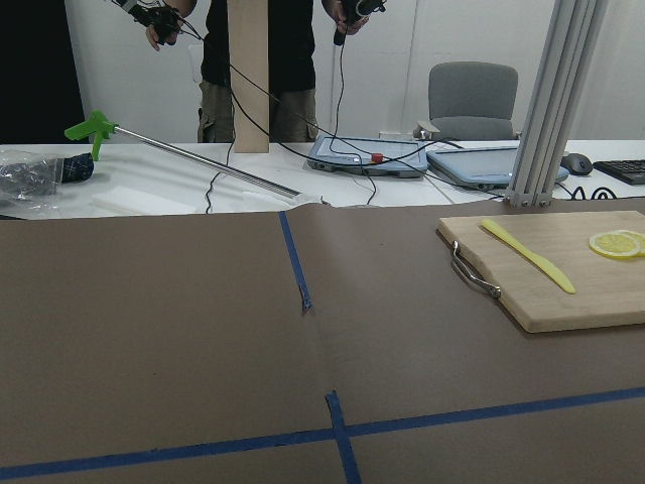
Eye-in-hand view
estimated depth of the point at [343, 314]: 48.6 cm
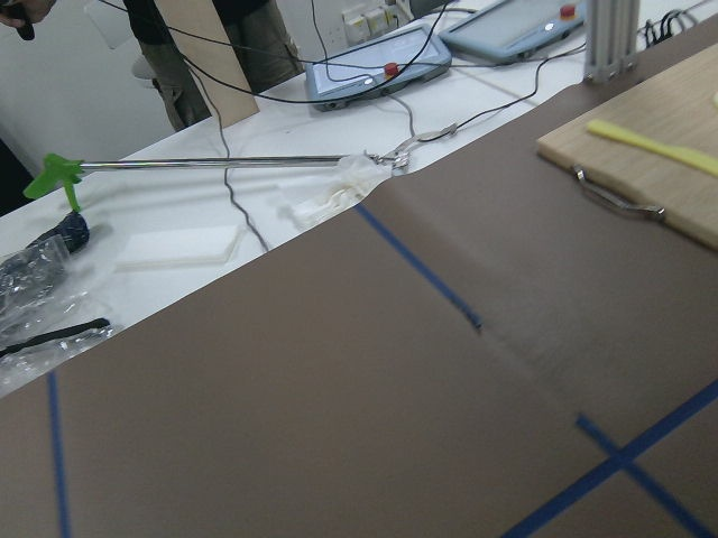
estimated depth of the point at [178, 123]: 140.0 cm
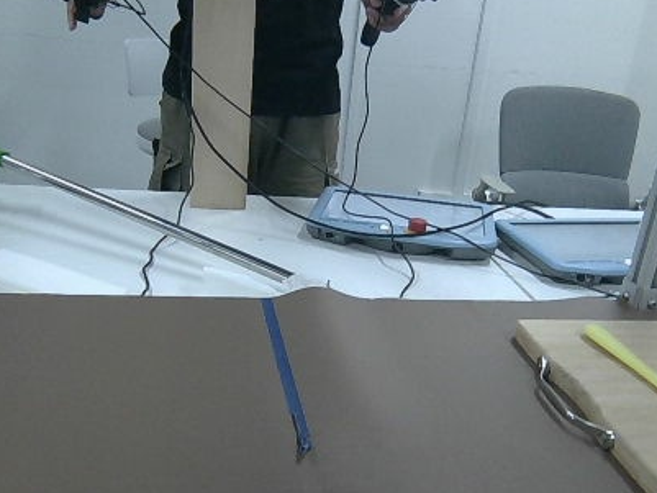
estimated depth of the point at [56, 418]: 49.3 cm
